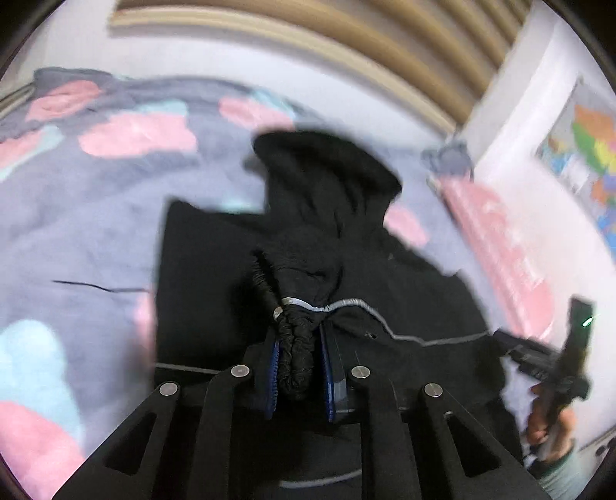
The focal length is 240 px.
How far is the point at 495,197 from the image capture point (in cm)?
66.4

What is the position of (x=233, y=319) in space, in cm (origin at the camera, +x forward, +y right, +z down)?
(17.8, -5.5, 4.4)

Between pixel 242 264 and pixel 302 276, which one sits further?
pixel 242 264

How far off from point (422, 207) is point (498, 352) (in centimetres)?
48.5

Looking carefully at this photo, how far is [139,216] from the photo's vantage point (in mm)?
225

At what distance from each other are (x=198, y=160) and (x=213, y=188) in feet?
0.256

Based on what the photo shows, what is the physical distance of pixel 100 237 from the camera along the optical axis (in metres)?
0.186

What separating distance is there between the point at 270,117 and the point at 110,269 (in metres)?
0.536

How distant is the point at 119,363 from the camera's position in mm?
137

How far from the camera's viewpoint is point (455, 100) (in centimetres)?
64.6

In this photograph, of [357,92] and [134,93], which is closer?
[134,93]

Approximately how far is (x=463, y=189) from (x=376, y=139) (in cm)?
36.5

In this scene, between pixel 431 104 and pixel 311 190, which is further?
pixel 431 104

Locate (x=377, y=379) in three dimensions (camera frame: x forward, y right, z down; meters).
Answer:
(0.069, 0.025, 0.039)

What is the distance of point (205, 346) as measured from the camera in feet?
0.513

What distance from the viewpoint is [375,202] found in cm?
39.8

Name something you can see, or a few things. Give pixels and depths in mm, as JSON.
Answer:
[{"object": "black hooded jacket", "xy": [216, 277], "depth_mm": 194}]

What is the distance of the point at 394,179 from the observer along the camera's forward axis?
1.332 feet
